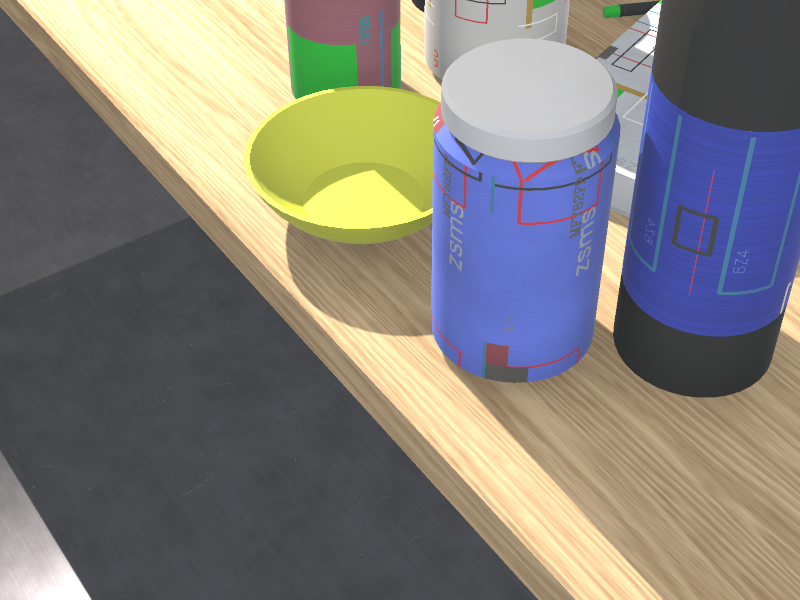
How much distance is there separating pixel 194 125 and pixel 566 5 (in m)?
0.228

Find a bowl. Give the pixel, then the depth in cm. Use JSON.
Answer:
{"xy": [348, 163], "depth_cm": 71.4}

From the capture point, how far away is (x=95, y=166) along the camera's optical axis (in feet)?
6.202

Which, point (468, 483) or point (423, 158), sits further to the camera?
point (423, 158)

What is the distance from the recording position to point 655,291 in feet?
1.842

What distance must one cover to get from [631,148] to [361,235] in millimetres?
161

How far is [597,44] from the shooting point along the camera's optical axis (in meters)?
0.808

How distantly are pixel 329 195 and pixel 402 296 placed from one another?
0.086m

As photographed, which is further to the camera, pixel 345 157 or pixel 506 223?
pixel 345 157

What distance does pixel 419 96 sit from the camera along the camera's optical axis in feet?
2.318

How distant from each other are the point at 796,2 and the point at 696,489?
21.1 cm

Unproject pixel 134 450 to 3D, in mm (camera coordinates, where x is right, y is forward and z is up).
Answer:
(-310, 1495, -176)

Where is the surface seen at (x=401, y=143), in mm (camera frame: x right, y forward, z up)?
(1, 713, 87)

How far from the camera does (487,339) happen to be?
1.884 feet

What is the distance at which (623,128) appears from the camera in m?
0.699

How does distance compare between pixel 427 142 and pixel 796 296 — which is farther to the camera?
pixel 427 142

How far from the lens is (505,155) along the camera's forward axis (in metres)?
0.507

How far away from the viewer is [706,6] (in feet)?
1.538
